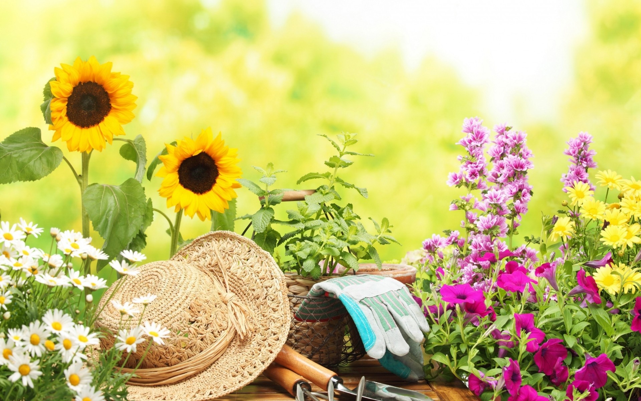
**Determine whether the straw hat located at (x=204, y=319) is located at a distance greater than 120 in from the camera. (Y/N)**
N.

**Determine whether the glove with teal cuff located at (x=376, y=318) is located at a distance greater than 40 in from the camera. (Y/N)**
Y.

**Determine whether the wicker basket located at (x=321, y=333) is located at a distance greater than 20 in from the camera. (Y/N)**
Y.

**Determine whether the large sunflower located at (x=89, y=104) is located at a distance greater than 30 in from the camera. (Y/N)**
Y.

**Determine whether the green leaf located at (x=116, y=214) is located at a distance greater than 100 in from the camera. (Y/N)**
N.

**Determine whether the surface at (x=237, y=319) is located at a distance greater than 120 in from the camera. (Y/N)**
N.

